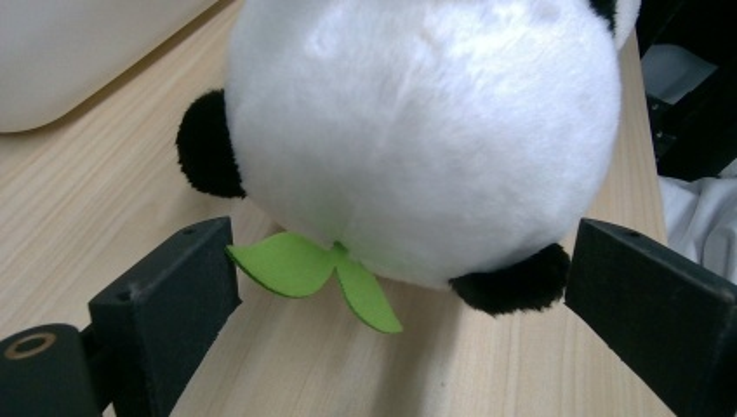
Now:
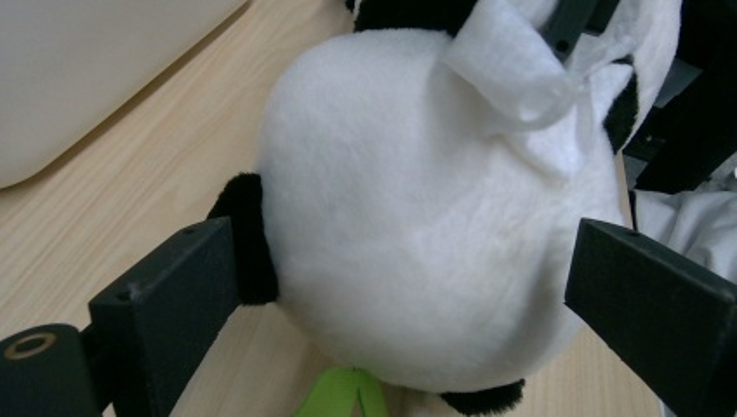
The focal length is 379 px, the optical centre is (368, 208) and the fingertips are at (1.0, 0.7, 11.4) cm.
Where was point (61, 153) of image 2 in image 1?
[78, 103]
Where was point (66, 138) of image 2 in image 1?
[83, 87]
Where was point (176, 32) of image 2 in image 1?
out of view
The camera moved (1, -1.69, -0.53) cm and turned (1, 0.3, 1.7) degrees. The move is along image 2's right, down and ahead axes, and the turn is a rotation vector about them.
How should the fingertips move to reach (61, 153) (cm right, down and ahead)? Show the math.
Match in image 1: (78, 103)
Lens distortion: small
Corrected for the turn = (78, 103) rotated by (-1, -0.3, -1.7) degrees = (73, 118)
Disparity in y = 118 − 153 = -35 px
Pixels from centre = 118 − 208 = -90 px
Depth = (focal length × move down − pixels from centre × move ahead) / disparity = (379 × (-1.69) − (-90) × (-0.53)) / (-35) = (-640.51 − 47.7) / (-35) = -688.21 / (-35) = 19.7 cm
Right of the camera ≈ -16.2 cm
Down from the camera ≈ -2.9 cm
From the fingertips = (right, down, depth) − fingertips = (-16.2, -2.9, 19.7) − (1.0, 0.7, 11.4) = (-17.2, -3.6, 8.3) cm
Would the fingertips close on that exact spot? no
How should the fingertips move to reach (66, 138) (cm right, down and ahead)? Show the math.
Match in image 1: (83, 87)
Lens distortion: small
Corrected for the turn = (83, 87) rotated by (-1, -0.3, -1.7) degrees = (78, 102)
Disparity in y = 102 − 138 = -36 px
Pixels from centre = 102 − 208 = -106 px
Depth = (focal length × move down − pixels from centre × move ahead) / disparity = (379 × (-1.69) − (-106) × (-0.53)) / (-36) = (-640.51 − 56.18) / (-36) = -696.69 / (-36) = 19.4 cm
Right of the camera ≈ -15.6 cm
Down from the camera ≈ -3.7 cm
From the fingertips = (right, down, depth) − fingertips = (-15.6, -3.7, 19.4) − (1.0, 0.7, 11.4) = (-16.6, -4.4, 8.0) cm
Would the fingertips close on that exact spot? no
